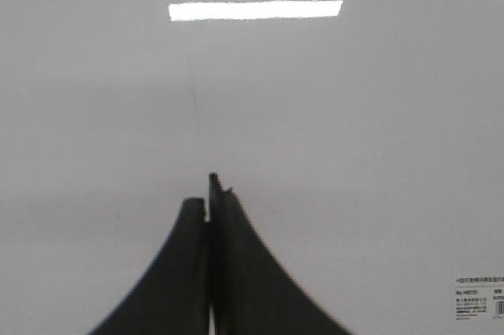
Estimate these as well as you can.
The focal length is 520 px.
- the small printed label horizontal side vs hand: right
